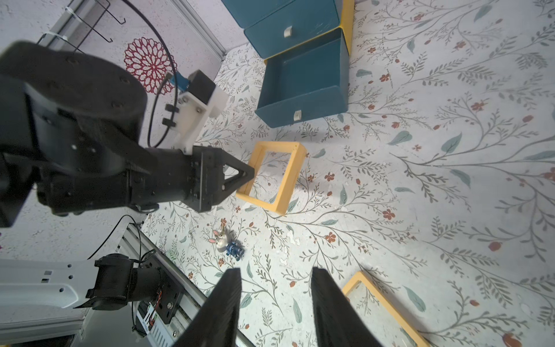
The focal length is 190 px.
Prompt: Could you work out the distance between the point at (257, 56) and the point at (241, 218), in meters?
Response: 0.51 metres or so.

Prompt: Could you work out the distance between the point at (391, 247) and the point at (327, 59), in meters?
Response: 0.39 metres or so.

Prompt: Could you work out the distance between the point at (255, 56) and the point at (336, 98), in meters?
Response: 0.43 metres or so.

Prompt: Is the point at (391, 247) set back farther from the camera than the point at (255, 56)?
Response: No

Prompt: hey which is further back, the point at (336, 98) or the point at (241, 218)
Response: The point at (241, 218) is more distant.

